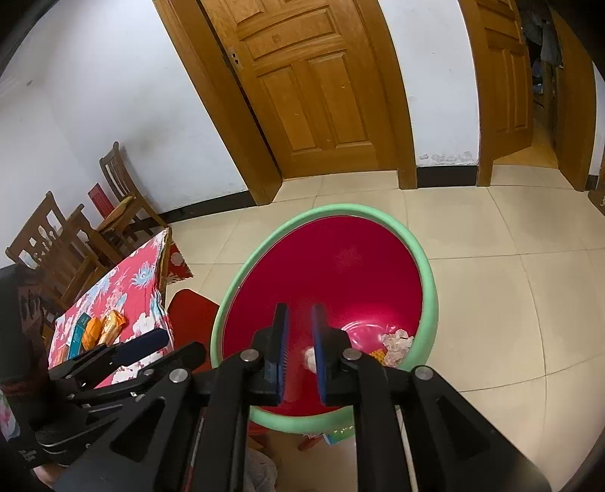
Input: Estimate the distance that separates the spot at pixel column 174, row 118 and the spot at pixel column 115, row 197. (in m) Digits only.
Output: 1.196
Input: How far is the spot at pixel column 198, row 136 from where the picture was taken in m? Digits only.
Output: 1.178
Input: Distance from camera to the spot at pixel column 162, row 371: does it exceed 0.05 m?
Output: Yes.
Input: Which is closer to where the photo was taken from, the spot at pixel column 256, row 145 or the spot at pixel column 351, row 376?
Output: spot at pixel column 351, row 376
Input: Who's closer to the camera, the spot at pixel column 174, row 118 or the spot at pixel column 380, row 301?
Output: spot at pixel column 380, row 301
